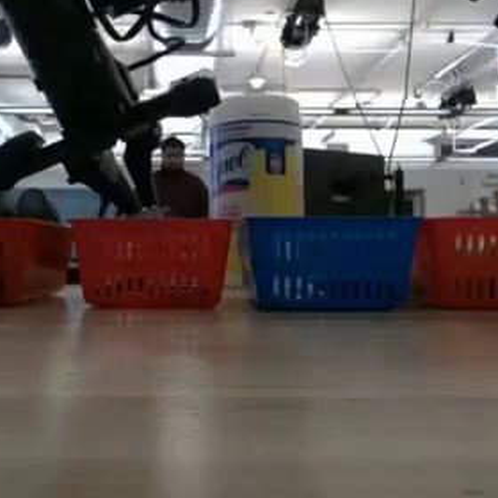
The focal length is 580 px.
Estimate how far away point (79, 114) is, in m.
0.416
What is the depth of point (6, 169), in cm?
43.0
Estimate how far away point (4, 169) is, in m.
0.431
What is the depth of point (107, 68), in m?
0.417
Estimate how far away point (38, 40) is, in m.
0.398
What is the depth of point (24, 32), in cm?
39.9
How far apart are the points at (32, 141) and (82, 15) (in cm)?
10.5
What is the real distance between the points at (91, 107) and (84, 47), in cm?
4.2
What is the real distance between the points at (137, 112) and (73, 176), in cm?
6.8
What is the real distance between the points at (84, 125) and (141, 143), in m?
0.044
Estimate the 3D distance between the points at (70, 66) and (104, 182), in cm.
9.0
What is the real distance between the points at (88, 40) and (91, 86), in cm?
3.2
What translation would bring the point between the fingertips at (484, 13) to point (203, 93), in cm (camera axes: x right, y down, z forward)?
-22.1, 7.0, -4.5
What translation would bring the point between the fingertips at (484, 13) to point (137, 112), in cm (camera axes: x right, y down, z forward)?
-26.9, 7.9, -1.3
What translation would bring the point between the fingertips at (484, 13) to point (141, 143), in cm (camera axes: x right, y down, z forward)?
-26.6, 10.3, -2.0
